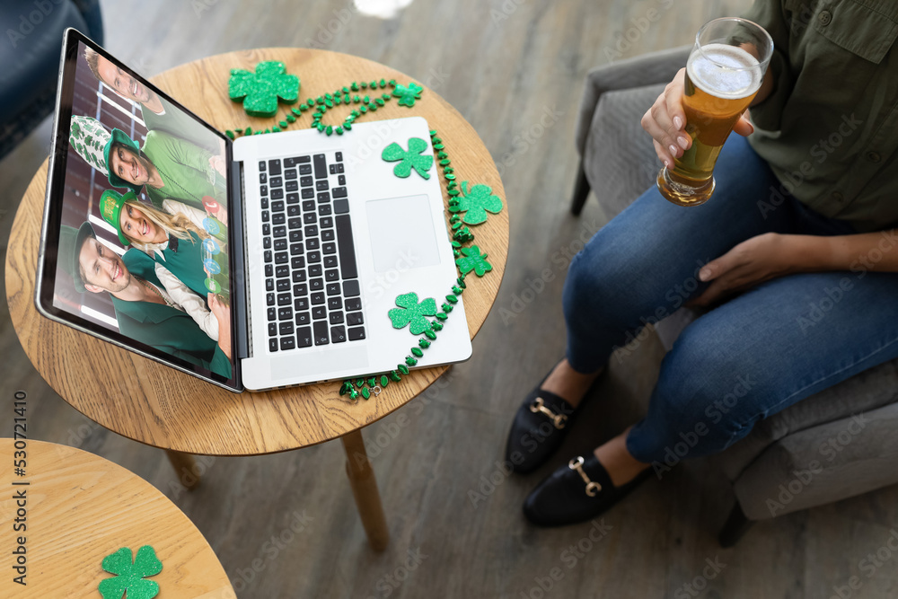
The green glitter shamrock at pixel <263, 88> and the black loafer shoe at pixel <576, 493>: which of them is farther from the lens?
The black loafer shoe.

